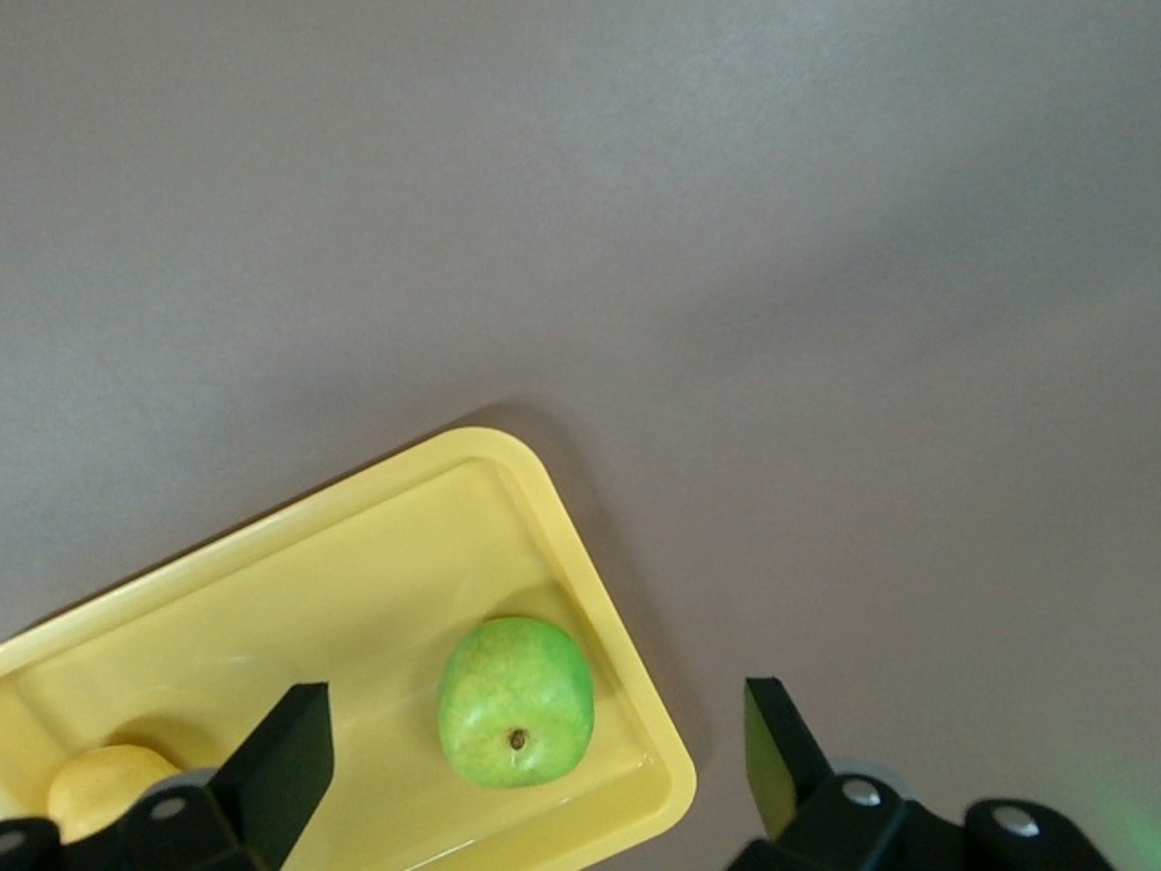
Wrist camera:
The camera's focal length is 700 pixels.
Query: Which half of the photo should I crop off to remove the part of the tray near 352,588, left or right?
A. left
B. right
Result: A. left
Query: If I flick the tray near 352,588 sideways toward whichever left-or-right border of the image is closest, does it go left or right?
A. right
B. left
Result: B. left
